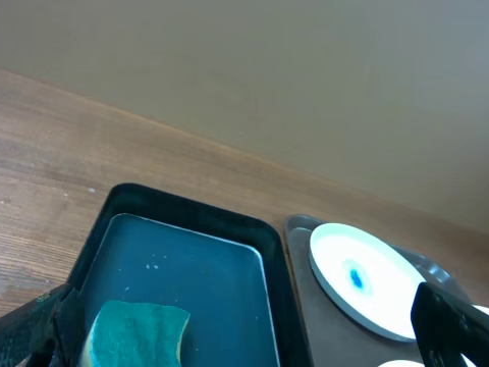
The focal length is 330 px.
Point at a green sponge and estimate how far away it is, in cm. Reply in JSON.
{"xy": [134, 333], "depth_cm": 22.7}
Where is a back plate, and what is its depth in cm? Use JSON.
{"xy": [358, 277], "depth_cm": 44.0}
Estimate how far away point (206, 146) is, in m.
0.59
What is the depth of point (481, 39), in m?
0.58
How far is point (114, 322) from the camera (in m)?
0.23
